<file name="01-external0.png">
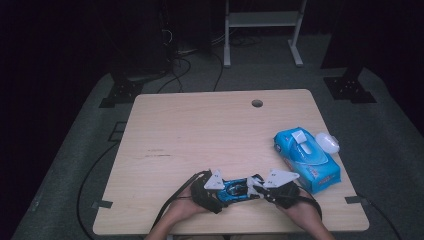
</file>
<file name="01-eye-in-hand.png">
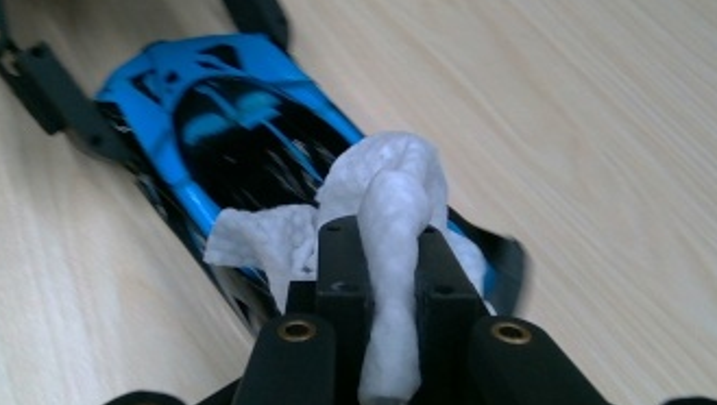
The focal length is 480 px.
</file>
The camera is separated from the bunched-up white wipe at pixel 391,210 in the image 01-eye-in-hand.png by 3.2 inches.
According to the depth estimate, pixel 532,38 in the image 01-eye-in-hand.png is 9.6 inches from the camera.
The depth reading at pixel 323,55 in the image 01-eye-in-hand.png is 8.1 inches.
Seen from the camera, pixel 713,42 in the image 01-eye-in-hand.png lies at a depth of 10.8 inches.
